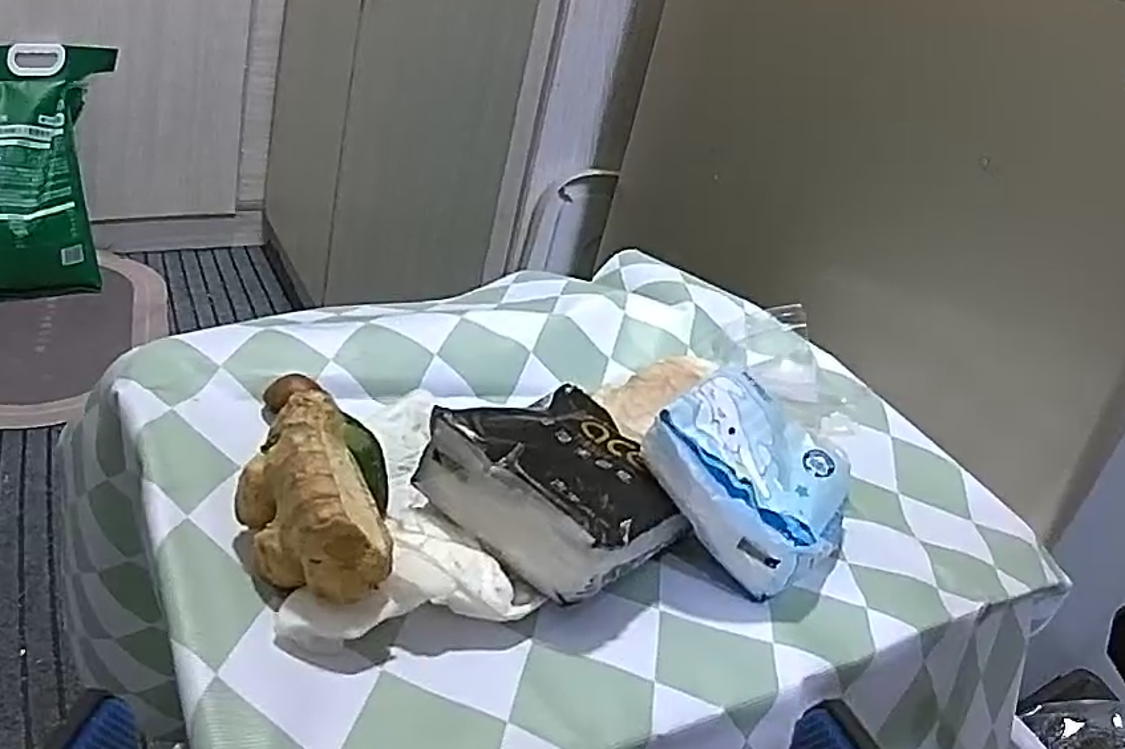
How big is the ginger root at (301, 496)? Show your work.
Real size ≈ 4.3 cm
Edges: (273, 429), (345, 603)
Size in pixels = √((345 − 273)² + (603 − 429)²) = 188 px
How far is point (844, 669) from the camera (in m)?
0.181
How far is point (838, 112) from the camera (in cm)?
39.0
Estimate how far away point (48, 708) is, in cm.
62.3
